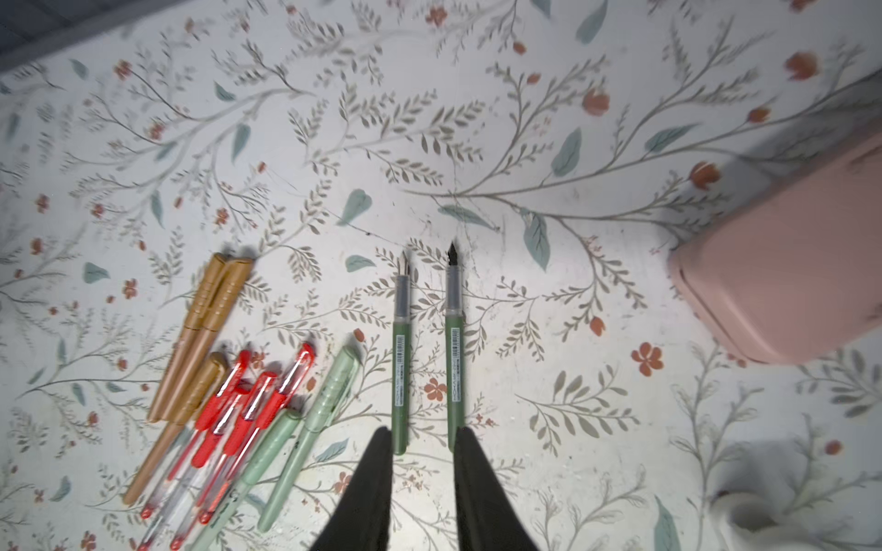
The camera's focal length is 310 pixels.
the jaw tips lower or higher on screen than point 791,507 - higher
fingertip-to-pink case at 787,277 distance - 18 centimetres
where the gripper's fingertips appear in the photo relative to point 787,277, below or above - below
